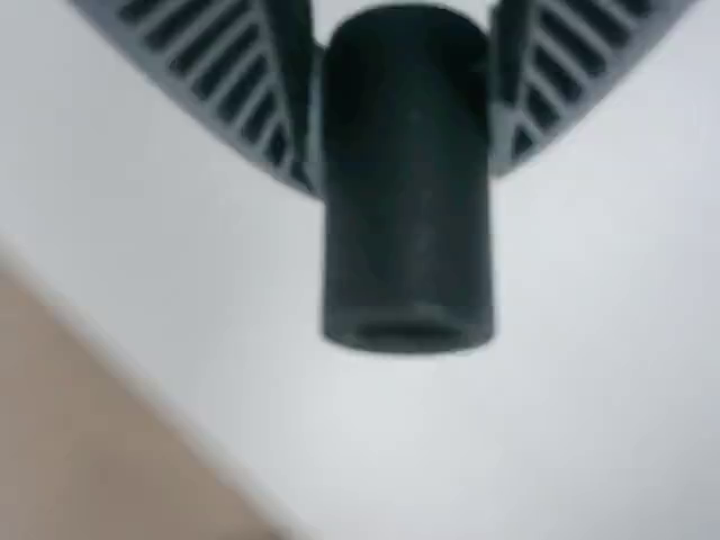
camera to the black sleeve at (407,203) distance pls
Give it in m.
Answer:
0.103
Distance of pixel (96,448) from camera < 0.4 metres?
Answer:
Yes
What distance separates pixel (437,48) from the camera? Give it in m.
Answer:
0.111
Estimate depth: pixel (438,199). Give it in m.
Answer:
0.104
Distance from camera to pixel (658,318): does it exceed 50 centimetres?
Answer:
No
